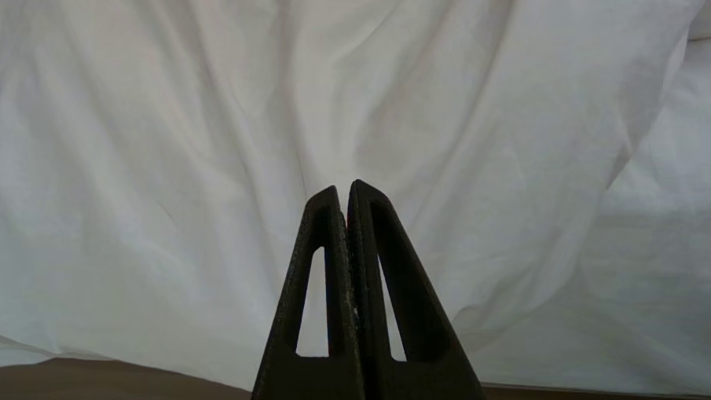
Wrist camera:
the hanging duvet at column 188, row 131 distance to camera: 34 centimeters
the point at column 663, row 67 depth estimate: 35 centimeters
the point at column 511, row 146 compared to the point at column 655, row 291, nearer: the point at column 511, row 146
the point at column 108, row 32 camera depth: 37 centimeters
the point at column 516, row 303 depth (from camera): 34 centimeters
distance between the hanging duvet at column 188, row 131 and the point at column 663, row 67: 31 centimeters
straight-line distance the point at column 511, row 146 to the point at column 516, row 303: 10 centimeters
